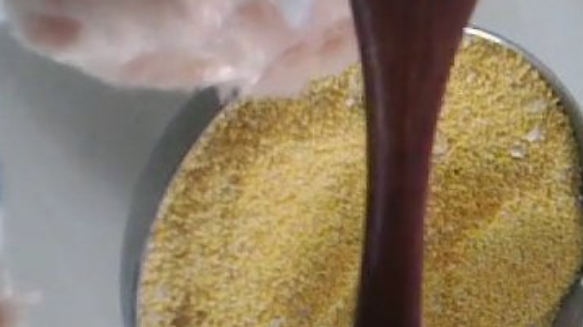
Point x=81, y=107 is 0 millimeters above the work surface.
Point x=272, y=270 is 55 millimeters above the work surface.
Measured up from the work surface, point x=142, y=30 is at 133 millimeters.
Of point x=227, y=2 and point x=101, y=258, point x=227, y=2 is higher.
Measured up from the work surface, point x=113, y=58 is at 124 millimeters.
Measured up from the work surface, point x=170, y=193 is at 64 millimeters.
